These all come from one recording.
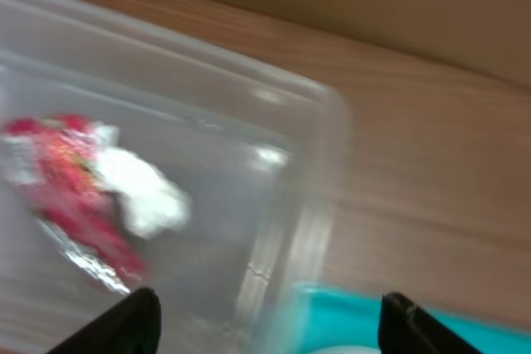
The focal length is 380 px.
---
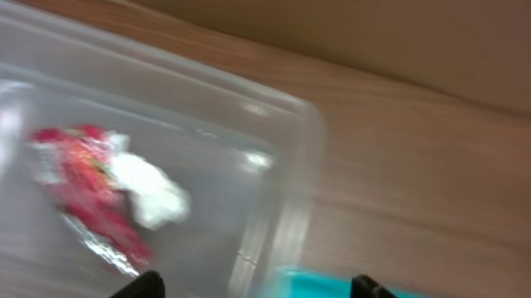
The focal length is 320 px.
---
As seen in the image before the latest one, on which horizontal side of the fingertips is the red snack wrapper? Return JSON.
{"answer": "left"}
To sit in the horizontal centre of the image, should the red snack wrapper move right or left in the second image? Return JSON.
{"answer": "right"}
